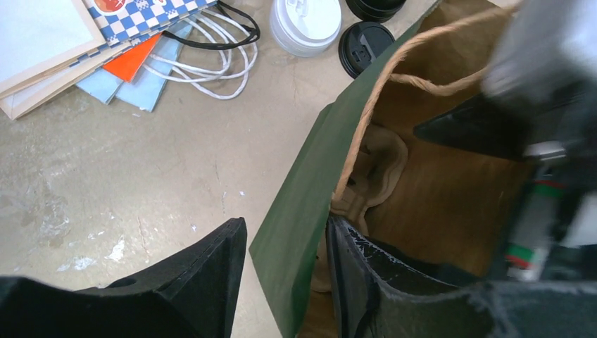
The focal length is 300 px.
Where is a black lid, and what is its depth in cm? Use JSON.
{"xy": [365, 39], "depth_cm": 42.4}
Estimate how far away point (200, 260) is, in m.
0.088
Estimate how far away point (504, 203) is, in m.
0.203
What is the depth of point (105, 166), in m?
0.348
